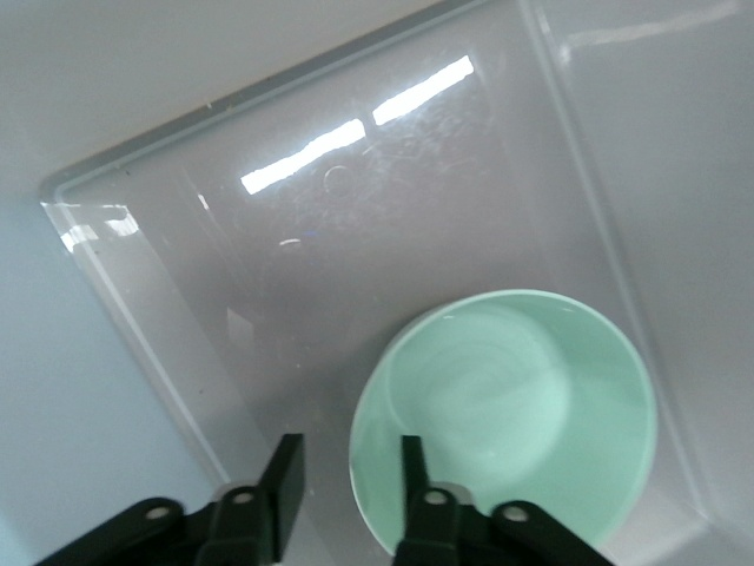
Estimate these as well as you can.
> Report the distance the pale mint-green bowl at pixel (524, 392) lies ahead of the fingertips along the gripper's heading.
Roughly 5.8 cm ahead of the tips.
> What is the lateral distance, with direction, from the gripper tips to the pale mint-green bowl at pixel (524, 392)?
Probably 8.0 cm to the right.
